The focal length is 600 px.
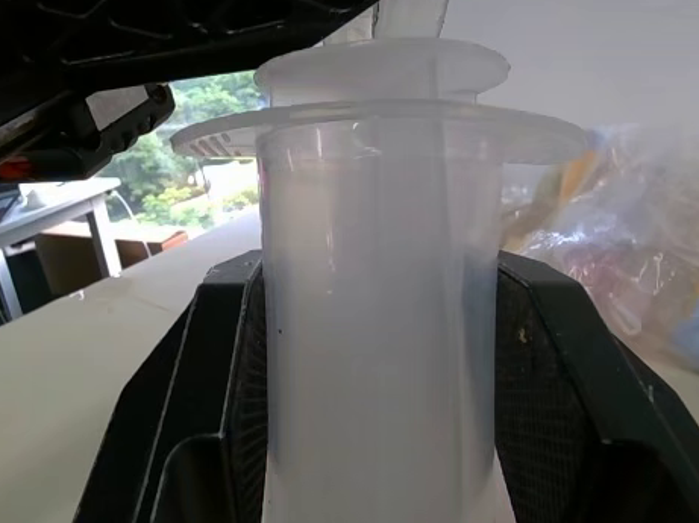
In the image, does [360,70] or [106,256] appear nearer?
[360,70]

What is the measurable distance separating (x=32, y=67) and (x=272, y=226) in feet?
0.202

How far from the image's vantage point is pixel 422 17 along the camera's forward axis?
81 millimetres

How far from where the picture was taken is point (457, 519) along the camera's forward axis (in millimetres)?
86

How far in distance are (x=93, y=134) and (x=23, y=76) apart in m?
0.017

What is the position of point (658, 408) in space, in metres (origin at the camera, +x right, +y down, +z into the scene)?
(0.031, 0.015, 0.064)

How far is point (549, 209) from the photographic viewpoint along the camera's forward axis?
0.451 meters

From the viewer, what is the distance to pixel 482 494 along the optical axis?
8.7 cm

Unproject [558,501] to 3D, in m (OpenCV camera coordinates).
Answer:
(0.022, 0.026, 0.067)

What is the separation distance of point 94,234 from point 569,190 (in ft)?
2.442

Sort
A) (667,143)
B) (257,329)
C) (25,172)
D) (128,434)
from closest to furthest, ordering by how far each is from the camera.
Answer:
1. (128,434)
2. (257,329)
3. (25,172)
4. (667,143)

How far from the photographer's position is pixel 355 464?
85 mm

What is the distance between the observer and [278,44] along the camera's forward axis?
0.307 feet

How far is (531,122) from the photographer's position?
8.1cm

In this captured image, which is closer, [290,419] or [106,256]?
[290,419]

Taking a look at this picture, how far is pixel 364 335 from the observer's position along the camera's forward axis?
8.2 centimetres

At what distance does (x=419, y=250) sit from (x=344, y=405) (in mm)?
24
